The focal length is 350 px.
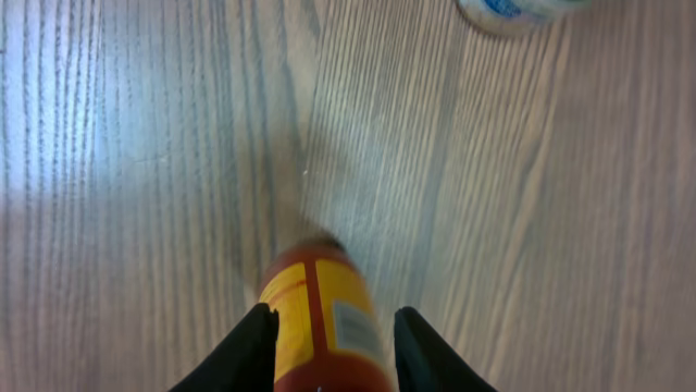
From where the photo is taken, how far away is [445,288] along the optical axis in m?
0.244

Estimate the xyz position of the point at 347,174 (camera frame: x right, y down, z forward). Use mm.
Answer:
(2, -12, 225)

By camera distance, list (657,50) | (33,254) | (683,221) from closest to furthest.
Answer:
(33,254)
(657,50)
(683,221)

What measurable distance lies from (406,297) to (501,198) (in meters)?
0.094

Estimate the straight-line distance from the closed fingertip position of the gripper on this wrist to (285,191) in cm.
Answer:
13.6

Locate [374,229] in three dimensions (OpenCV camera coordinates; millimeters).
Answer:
(20, 23, 232)

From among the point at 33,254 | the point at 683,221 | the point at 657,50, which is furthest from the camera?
the point at 683,221

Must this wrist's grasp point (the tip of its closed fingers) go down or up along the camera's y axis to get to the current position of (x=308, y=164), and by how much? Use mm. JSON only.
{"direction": "up", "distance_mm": 53}

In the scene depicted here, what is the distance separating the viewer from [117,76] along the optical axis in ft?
0.654

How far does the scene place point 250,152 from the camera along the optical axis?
0.705 ft

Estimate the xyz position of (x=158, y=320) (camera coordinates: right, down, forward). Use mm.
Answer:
(-117, 79, 220)

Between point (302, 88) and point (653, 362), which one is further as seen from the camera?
point (653, 362)

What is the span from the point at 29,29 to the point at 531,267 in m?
0.342

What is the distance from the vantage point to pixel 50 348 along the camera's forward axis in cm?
21.3

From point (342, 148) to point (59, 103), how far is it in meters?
0.163

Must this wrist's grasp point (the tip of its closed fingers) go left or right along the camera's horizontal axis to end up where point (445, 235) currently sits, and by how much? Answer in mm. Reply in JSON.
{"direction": "right", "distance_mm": 68}

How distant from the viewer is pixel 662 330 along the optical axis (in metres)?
0.276

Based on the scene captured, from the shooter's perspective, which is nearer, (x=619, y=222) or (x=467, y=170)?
(x=467, y=170)

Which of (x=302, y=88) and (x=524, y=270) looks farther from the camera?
(x=524, y=270)

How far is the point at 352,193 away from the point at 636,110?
211 mm

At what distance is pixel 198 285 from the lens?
0.221m

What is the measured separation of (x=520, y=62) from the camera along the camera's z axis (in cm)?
23.1

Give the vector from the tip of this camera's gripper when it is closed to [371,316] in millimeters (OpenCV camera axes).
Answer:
(12, 22, 68)

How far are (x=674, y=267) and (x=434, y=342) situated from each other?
309 millimetres

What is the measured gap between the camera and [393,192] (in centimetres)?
23.0

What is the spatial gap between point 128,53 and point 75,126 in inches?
2.04

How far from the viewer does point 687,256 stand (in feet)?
0.886
